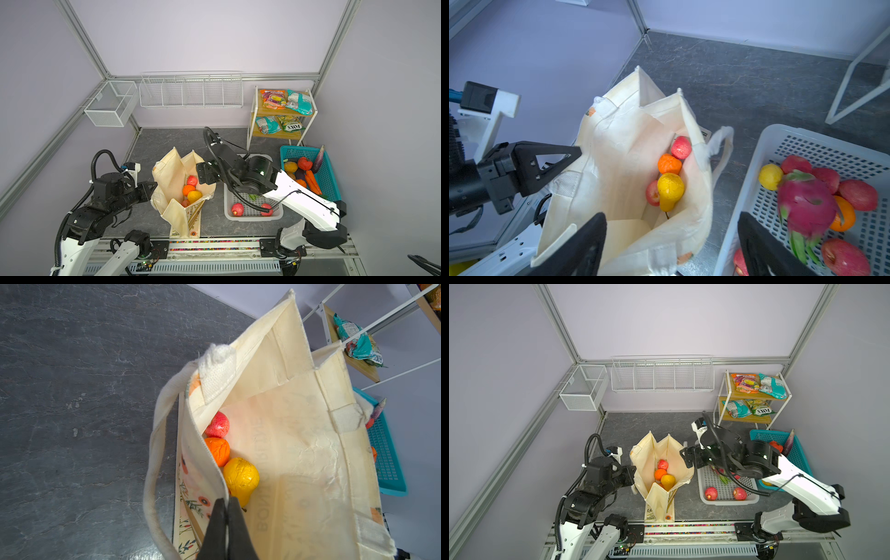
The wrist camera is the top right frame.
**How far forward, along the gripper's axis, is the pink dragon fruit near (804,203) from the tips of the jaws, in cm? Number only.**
13.0

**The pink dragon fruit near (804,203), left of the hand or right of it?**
right

